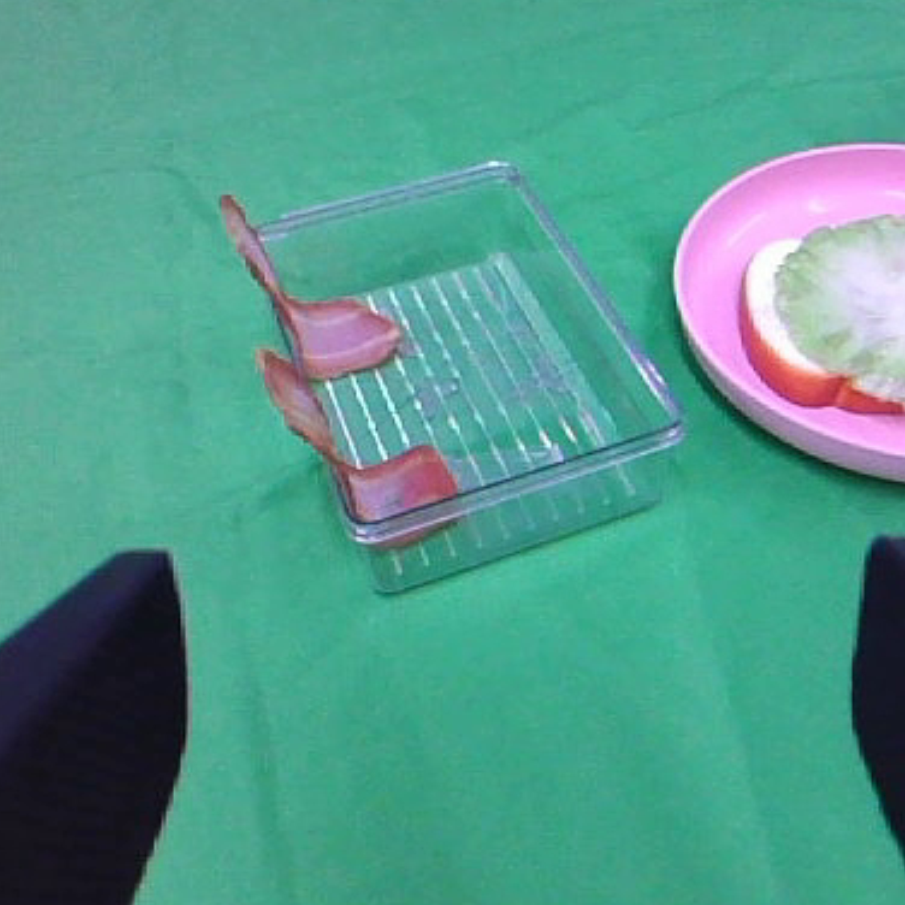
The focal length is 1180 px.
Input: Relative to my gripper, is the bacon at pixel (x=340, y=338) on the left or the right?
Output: Left.
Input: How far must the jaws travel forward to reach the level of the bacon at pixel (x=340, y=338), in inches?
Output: 16.1 inches.
